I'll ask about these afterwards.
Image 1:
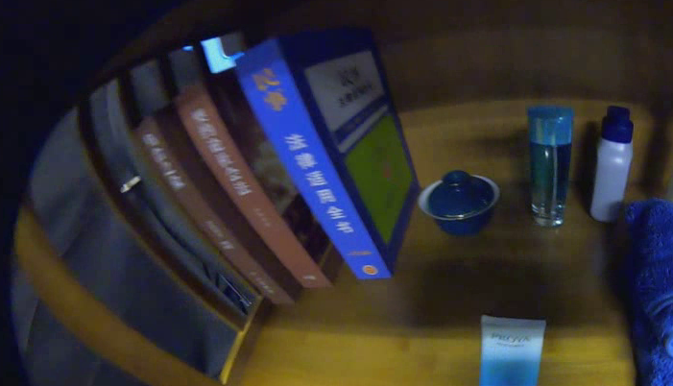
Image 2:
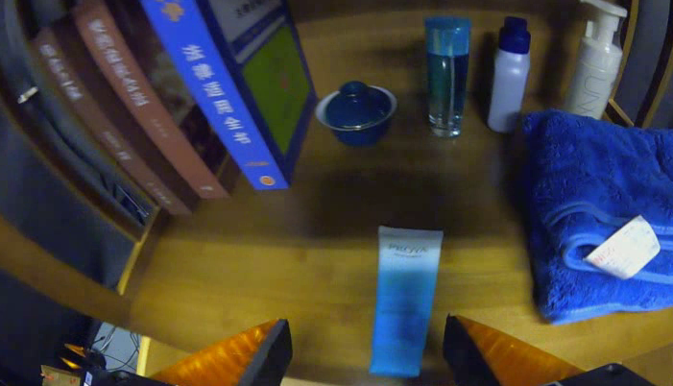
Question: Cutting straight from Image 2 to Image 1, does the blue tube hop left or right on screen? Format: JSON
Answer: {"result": "right"}

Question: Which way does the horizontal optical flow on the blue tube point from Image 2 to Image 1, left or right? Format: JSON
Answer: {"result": "right"}

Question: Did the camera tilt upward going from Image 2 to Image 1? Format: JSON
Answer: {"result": "yes"}

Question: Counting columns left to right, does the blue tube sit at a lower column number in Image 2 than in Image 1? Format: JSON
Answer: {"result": "yes"}

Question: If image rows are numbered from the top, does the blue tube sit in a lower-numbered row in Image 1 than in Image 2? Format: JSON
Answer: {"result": "no"}

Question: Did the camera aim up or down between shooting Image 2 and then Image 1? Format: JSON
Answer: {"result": "up"}

